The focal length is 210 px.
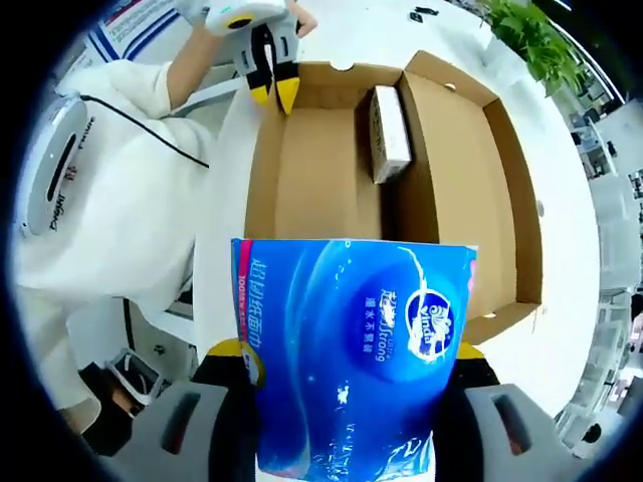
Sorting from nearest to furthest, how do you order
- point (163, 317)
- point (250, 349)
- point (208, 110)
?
point (250, 349), point (163, 317), point (208, 110)

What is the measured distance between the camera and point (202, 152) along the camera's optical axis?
26.5cm

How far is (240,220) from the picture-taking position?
0.808ft

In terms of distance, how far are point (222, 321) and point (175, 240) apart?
0.133 metres

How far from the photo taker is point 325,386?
0.057m

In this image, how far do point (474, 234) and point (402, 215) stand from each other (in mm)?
85

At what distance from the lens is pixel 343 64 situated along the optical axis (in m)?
0.184

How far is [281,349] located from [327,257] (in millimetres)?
33

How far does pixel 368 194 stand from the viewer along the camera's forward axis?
0.842 feet

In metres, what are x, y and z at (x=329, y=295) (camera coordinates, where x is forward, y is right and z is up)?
(0.062, -0.003, -0.015)

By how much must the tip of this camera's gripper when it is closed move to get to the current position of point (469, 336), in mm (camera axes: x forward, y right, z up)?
(13, 99, -21)

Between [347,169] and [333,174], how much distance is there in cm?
2.0

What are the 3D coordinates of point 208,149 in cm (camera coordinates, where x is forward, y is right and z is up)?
(27.4, -21.1, 15.8)

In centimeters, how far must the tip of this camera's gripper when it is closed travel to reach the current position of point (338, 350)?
7.4

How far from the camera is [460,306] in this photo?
0.202 feet

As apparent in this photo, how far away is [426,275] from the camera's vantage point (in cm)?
6.3

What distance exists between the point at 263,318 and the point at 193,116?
0.557 metres

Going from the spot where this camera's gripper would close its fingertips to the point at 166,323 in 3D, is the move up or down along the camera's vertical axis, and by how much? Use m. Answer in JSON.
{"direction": "down", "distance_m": 0.105}

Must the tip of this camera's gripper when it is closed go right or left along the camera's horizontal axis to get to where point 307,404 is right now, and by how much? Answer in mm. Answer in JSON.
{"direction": "left", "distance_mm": 21}

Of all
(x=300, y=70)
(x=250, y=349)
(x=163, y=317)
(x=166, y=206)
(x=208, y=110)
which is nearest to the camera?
(x=250, y=349)

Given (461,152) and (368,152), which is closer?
(461,152)

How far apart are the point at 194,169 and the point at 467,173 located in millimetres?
360

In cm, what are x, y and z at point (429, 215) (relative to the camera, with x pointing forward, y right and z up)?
(17.4, 8.1, 2.6)

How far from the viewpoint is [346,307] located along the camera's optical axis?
6.1 cm

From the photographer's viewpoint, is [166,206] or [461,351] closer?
[461,351]

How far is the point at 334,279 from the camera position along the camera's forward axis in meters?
0.063

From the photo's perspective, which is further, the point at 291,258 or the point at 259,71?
the point at 259,71
